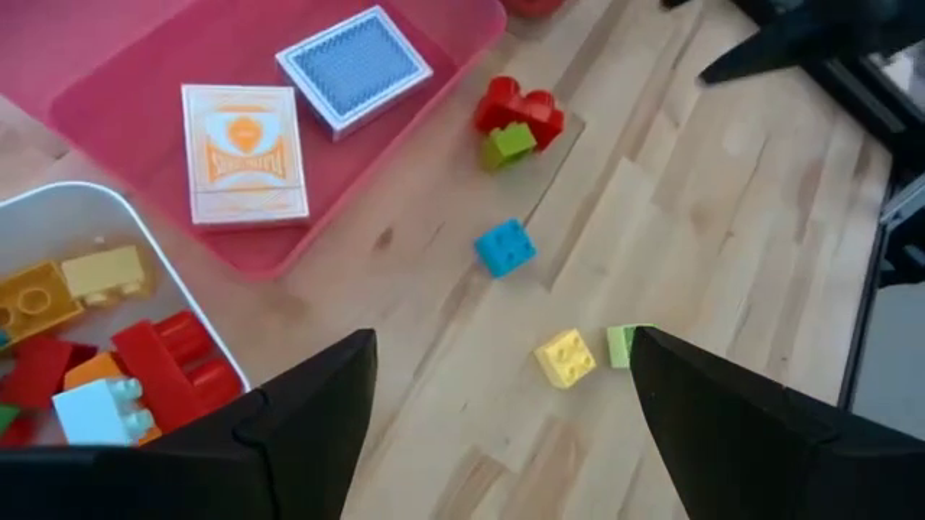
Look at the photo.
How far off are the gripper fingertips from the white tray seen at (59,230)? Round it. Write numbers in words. Twenty-five centimetres.
